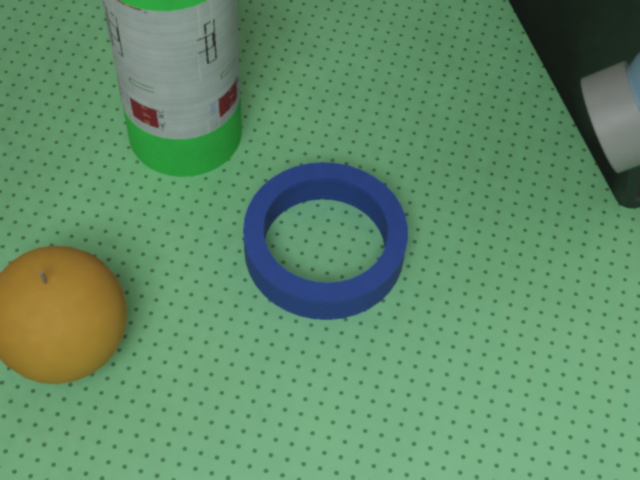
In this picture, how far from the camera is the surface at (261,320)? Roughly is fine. The surface at (261,320) lies at roughly 64cm from the camera.
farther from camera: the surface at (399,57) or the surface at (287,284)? Between the surface at (399,57) and the surface at (287,284), the greater distance from the camera belongs to the surface at (399,57).
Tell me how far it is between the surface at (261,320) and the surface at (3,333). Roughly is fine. The direct distance between the surface at (261,320) and the surface at (3,333) works out to 15cm.
